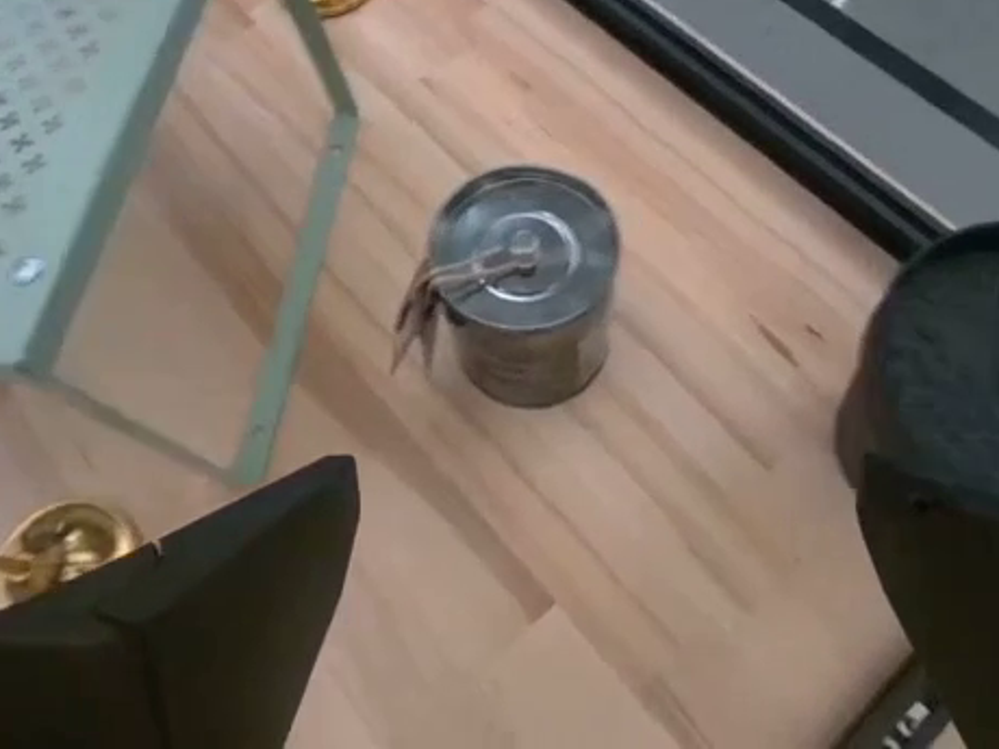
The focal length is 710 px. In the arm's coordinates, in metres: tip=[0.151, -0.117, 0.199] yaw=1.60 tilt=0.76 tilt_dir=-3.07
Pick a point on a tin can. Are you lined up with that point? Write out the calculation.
Tin can: pixel (524, 209)
Going straight down, the gripper lands at: (592, 604)
Offset right in the picture ≈ -0.027 m
Offset up in the picture ≈ 0.145 m
Picture right, in the arm's axes = (cos(yaw), sin(yaw)) = (cos(1.60), sin(1.60)) = (-0.029, 1.000)
Picture up, in the arm's axes = (-sin(yaw), cos(yaw)) = (-1.000, -0.029)
Move = offset right × picture right + offset up × picture up = -0.027 × (-0.029, 1.000) + 0.145 × (-1.000, -0.029) = (-0.144, -0.031) m
Goal = tip + move = (0.151, -0.117) + (-0.144, -0.031) = (0.007, -0.148) m
Distance to move = √((-0.144)² + (-0.031)²) = 0.147 m
Lined up (within 0.02 m)? 0.147 ≥ 0.02, so no
